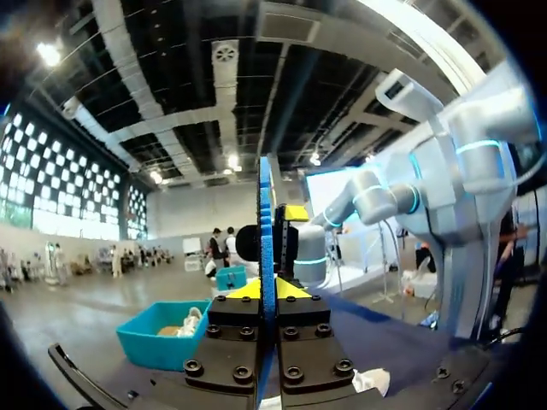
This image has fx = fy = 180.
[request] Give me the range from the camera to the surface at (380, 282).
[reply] Roughly 8.2 feet.
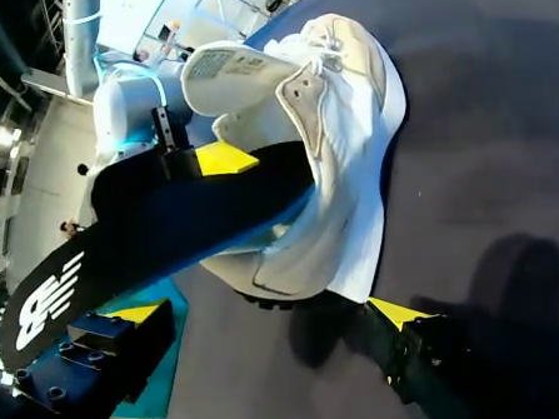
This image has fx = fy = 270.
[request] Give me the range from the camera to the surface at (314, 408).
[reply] Roughly 0.6 feet.
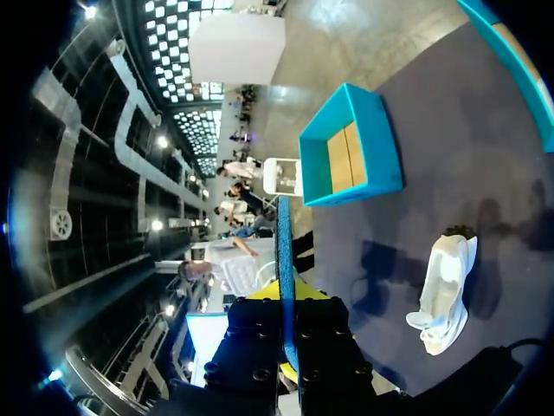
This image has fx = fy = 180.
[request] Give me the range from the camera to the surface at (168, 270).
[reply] Roughly 17.8 feet.
